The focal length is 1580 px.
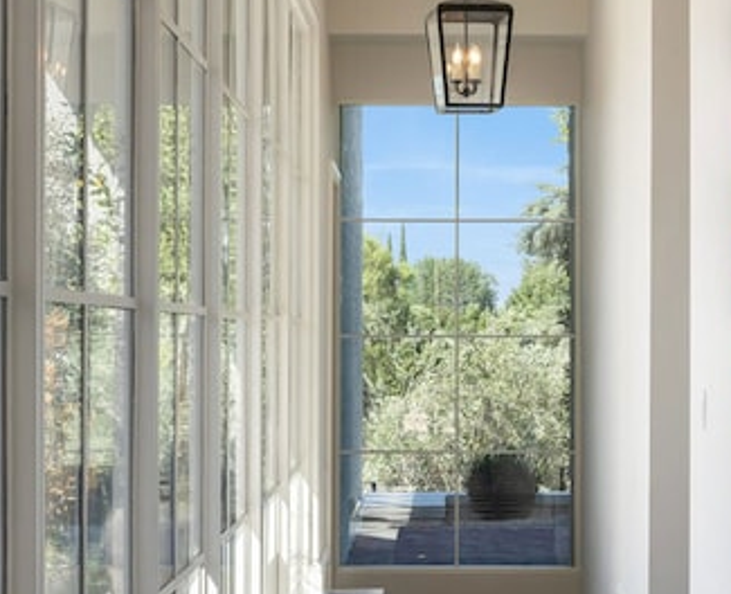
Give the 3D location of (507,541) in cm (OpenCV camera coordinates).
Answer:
(78, 134, 867)

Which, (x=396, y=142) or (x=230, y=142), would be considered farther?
(x=396, y=142)

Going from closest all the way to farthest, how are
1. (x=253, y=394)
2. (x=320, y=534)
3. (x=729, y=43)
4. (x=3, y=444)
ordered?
1. (x=3, y=444)
2. (x=729, y=43)
3. (x=253, y=394)
4. (x=320, y=534)

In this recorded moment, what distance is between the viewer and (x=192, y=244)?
13.1ft

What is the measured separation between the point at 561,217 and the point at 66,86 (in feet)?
20.7

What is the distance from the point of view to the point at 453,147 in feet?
28.9

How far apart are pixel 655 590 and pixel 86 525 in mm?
3538

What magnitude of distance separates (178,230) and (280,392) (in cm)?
247

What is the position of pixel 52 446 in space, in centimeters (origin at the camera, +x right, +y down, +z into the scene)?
(-49, 24, 253)

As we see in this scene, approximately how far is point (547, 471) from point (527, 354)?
0.65 metres

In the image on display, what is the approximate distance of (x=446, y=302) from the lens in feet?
28.9

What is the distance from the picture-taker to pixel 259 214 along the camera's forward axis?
5381mm

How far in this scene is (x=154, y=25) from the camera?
329 cm

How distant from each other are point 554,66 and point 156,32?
5.56 m

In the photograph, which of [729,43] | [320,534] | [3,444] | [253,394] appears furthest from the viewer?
[320,534]

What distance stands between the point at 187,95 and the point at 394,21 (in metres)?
4.49

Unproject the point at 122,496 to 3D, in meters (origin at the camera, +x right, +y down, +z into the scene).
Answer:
(-0.47, 0.39, 3.13)

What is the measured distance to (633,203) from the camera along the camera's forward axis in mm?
6485

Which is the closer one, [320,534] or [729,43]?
[729,43]

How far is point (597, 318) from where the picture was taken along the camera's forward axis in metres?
7.98

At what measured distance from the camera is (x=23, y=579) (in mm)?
2273

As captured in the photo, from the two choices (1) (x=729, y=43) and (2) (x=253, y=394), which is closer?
(1) (x=729, y=43)

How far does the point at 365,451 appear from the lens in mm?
8755
